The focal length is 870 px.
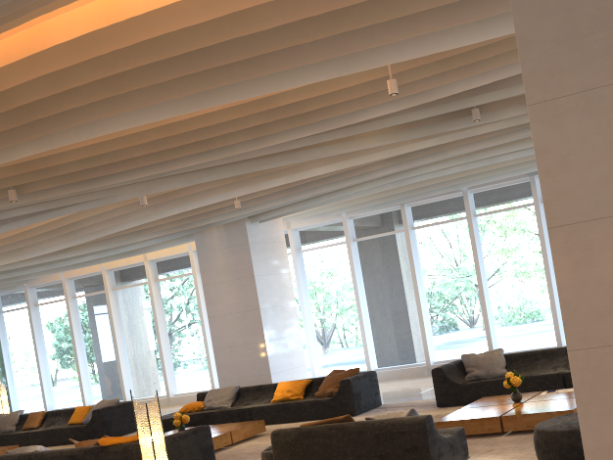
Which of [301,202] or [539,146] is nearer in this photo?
[539,146]

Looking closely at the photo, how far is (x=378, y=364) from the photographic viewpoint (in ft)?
59.4

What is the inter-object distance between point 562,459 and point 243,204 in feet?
29.7

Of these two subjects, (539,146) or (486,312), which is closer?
(539,146)

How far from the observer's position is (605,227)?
13.5ft

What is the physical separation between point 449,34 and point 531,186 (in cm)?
981

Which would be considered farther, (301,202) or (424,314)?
(424,314)

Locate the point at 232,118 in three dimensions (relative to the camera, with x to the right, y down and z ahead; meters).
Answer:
(-0.75, -1.13, 9.21)

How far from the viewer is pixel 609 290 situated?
4116 millimetres

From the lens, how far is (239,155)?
10164 millimetres

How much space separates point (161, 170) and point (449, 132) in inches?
141

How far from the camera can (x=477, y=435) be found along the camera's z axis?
9254mm

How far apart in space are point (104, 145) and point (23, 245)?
7.10m

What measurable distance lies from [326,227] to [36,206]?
8.13 m

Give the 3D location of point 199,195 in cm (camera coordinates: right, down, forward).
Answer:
(-158, -50, 1325)

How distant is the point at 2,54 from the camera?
7114 millimetres

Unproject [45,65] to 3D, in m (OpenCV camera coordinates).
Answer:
(-2.02, -1.27, 7.17)

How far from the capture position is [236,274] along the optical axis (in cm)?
1672

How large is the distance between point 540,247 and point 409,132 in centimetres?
694

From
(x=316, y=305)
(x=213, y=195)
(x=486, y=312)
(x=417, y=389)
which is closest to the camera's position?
(x=213, y=195)

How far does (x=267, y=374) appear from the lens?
16353mm

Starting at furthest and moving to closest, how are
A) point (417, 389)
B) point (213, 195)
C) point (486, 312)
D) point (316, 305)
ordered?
point (316, 305) → point (486, 312) → point (417, 389) → point (213, 195)

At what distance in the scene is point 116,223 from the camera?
1460cm
